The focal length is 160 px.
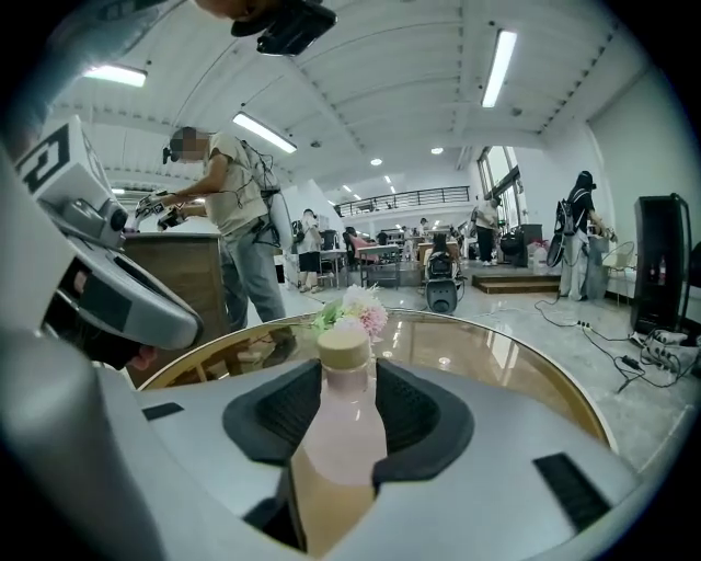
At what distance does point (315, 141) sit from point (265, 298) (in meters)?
2.597

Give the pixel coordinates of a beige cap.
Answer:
(344,350)

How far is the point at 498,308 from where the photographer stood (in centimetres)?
137.4

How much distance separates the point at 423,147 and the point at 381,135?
835 mm

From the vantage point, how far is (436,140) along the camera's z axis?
2367 mm

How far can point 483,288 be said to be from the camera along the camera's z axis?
2.031 metres

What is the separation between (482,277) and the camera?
7.196 feet

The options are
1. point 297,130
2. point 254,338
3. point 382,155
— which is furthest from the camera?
point 382,155

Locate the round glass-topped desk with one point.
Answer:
(493,351)

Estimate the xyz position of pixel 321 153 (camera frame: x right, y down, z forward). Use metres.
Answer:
(-0.579, -2.541, 2.932)

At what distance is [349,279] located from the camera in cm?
345.3

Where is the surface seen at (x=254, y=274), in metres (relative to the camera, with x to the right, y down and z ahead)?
(-0.540, -0.015, 0.868)

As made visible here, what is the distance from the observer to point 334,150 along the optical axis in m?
2.861

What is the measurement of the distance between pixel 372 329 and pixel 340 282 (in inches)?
125.76

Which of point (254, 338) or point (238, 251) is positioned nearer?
point (254, 338)

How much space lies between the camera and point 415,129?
223.6 cm

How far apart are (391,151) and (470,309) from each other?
313.0cm

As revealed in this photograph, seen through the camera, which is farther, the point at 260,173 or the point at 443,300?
the point at 443,300

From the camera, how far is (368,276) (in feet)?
10.323
